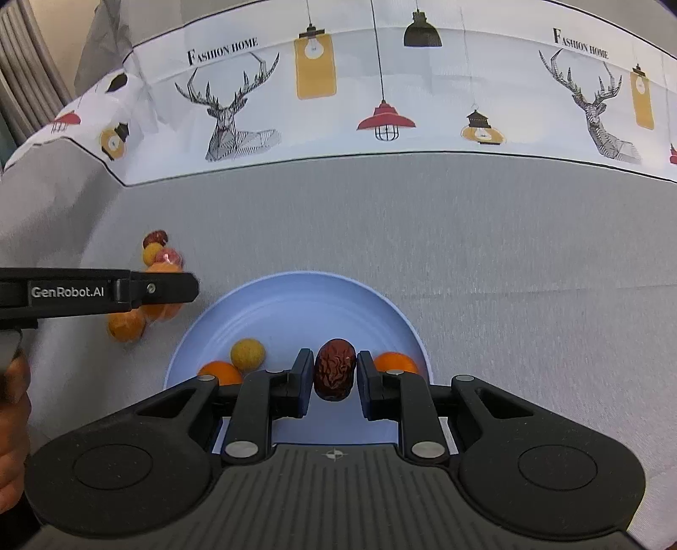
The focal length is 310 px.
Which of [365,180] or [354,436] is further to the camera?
[365,180]

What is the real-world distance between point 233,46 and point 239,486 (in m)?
0.57

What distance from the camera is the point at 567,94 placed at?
341mm

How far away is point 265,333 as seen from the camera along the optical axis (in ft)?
0.84

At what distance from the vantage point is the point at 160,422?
6.1 cm

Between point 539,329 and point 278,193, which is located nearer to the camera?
point 539,329

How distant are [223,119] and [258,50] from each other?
131 millimetres

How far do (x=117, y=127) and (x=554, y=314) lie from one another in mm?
651

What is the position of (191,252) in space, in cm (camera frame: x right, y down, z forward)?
(-15.9, -3.4, 33.1)

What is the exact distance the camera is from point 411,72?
0.38m

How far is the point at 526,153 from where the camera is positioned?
1.134ft

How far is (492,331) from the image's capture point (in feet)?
0.75

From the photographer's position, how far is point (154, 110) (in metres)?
0.46

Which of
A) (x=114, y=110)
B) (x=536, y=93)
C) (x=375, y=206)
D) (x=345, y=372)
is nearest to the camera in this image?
(x=345, y=372)

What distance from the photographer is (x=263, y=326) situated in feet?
0.85

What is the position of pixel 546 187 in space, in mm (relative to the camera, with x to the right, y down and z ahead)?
(257, -116, 309)

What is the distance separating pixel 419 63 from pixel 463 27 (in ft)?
0.33

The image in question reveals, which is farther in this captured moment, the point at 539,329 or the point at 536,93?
the point at 536,93

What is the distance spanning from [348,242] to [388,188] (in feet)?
0.29

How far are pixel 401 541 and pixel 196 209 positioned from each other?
409 mm

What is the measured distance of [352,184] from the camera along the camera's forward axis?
1.153 ft

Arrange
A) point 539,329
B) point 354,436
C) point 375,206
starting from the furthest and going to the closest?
1. point 375,206
2. point 539,329
3. point 354,436

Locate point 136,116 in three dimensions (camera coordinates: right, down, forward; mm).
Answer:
(-360, -303, 438)
